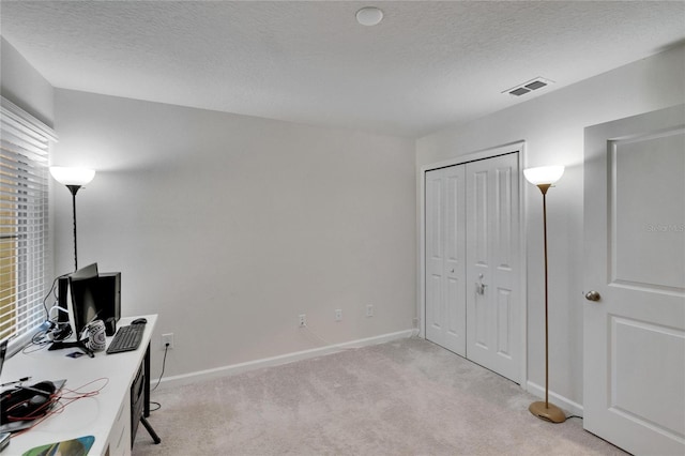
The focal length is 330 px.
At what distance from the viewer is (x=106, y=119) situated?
2607 millimetres

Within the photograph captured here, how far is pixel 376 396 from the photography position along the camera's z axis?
2639 mm

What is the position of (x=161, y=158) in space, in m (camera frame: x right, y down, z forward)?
(-1.52, -0.58, 2.80)

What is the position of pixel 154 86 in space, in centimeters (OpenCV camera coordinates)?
(-138, -104, 244)

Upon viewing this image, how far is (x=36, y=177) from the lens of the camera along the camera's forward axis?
226 centimetres

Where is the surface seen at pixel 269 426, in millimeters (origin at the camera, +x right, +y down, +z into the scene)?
(-500, 1354, 2270)

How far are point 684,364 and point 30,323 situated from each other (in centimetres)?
384

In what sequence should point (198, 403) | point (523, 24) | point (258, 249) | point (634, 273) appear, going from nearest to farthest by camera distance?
point (523, 24) < point (634, 273) < point (198, 403) < point (258, 249)

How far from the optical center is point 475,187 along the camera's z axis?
324 cm

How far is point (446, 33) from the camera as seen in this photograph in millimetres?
1770

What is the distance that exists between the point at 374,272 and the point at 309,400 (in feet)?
5.19

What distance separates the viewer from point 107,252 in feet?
8.61

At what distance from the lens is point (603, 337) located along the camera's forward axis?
2123 mm

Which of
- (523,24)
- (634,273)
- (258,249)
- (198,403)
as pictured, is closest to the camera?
(523,24)

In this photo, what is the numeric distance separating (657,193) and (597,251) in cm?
46

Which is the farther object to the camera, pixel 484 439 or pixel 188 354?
pixel 188 354

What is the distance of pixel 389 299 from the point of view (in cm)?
387

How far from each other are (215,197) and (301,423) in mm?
1960

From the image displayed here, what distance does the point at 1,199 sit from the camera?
6.13 ft

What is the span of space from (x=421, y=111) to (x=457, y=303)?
6.43ft

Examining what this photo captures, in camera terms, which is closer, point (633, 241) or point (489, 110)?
point (633, 241)

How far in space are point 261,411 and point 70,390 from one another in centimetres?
139
